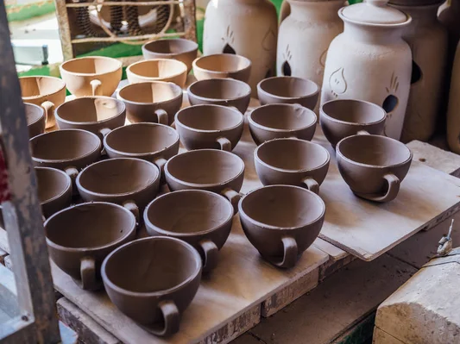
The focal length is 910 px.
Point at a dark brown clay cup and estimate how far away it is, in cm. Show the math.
Position in the image: (153, 281)
Edges: (111, 253), (188, 305)
Size in the image = √((188 − 111)² + (305 − 253)²) = 93 px
Actual size ≈ 9.8 cm
Distance from the camera = focal length × actual size ÷ size in the image = 910 × 9.8 ÷ 93 = 95.9 cm
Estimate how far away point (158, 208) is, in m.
1.048
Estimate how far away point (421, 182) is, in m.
1.228
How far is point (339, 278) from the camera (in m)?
1.215
